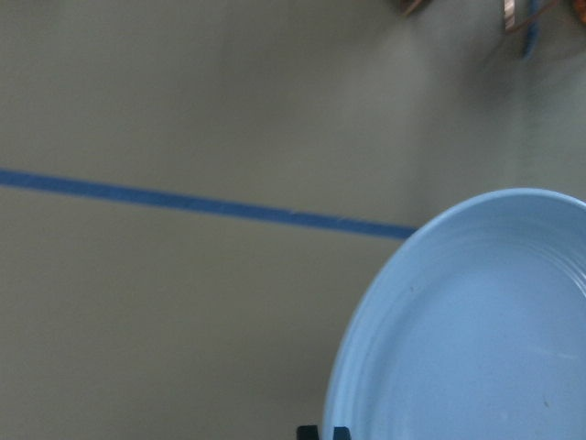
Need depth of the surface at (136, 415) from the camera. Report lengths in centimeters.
I'd say 26.6 cm.
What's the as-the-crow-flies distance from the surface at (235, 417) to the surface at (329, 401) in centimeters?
Around 13.0 cm.
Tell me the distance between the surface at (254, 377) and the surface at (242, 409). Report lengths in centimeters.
My estimate is 2.1 cm.
